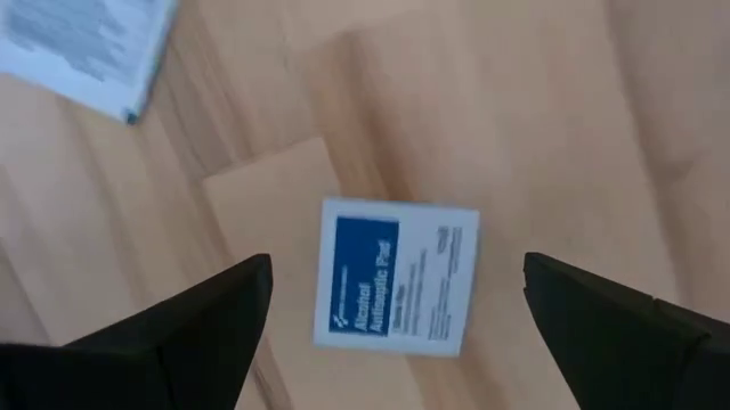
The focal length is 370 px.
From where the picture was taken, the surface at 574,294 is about 8.4 cm away.
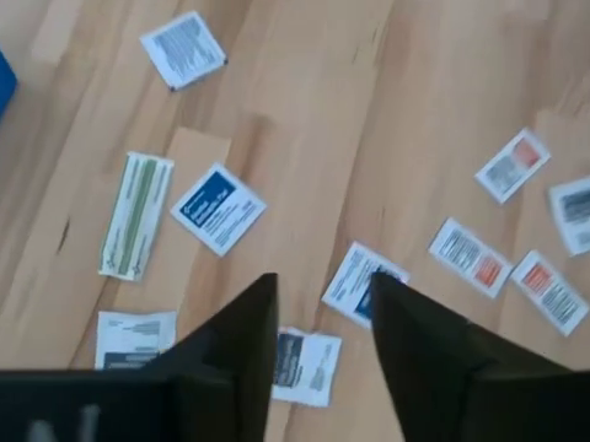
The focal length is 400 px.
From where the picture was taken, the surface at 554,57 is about 34.1 cm away.
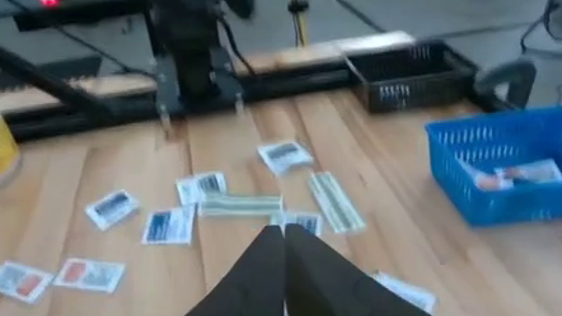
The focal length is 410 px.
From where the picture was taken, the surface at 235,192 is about 45.0 cm away.
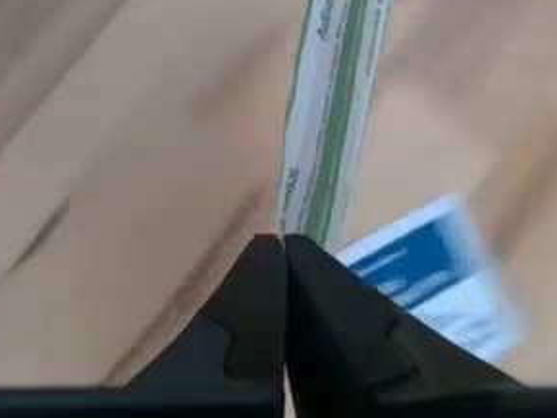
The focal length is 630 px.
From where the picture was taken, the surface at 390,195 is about 18.5 cm away.
